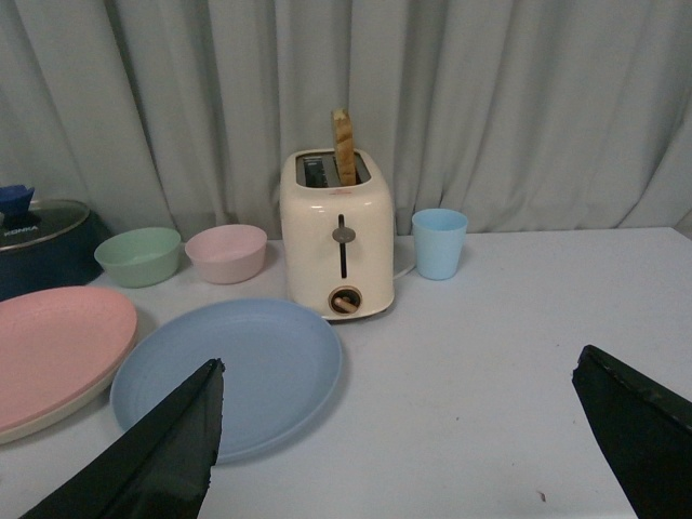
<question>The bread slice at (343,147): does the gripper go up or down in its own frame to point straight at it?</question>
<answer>Go down.</answer>
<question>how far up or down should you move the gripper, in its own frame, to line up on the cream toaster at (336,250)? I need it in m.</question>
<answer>The gripper should go 0.156 m down.</answer>
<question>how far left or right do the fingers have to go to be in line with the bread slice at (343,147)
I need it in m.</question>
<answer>0.014 m to the left, approximately.</answer>
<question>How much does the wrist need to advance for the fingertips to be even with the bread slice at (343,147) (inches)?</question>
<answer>Estimated 17.2 in.</answer>
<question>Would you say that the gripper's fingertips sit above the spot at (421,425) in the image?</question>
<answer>Yep.</answer>
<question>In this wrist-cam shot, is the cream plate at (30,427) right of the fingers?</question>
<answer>nope</answer>
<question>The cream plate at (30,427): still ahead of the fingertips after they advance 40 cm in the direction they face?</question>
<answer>nope</answer>
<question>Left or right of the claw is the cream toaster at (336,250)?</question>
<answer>The answer is left.</answer>
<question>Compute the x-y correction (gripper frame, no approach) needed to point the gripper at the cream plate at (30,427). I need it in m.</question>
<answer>It's 0.296 m to the left and 0.253 m down.</answer>
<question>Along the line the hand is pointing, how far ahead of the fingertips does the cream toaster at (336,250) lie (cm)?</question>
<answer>Approx. 34.5 cm.</answer>
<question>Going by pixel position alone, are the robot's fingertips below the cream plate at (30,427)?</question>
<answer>Nope.</answer>
